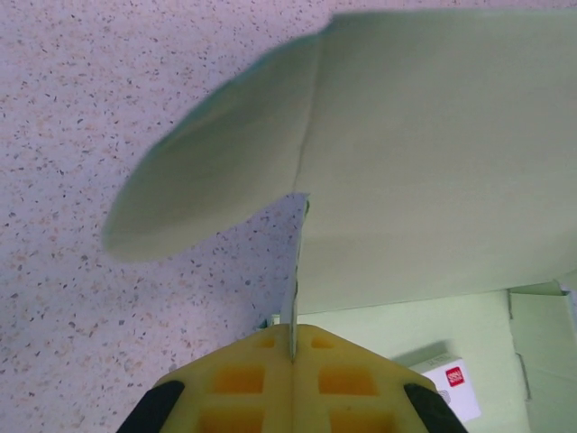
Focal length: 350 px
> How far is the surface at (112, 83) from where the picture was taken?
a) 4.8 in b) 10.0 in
b)
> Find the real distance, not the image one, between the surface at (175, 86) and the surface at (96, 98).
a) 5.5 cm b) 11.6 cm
a)
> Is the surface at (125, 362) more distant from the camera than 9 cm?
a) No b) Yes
b)
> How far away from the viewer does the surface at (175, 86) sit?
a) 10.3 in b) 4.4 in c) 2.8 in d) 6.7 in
a)
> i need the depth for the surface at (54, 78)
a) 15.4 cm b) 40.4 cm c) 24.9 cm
c)
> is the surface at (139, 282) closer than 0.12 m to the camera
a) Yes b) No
b)
